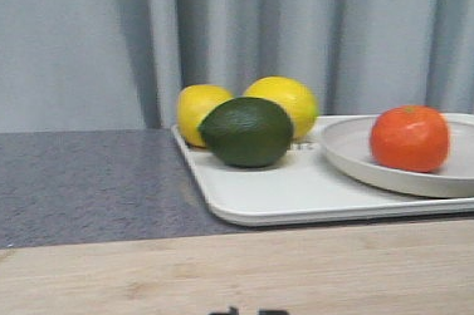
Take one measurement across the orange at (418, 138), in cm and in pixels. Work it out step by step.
Actual span ≈ 6.8 cm
Opposite edges: (370, 138), (449, 138)
Span in the image = 449 − 370 = 79 px
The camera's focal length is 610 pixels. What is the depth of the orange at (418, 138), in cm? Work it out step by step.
Distance from the camera = focal length × actual span / span in the image = 610 × 6.8 / 79 = 52.5 cm
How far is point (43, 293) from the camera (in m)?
0.333
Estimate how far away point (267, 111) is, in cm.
55.0
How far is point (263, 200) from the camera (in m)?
0.507
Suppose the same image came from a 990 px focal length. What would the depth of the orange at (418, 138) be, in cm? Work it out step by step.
Distance from the camera = focal length × actual span / span in the image = 990 × 6.8 / 79 = 85.2 cm
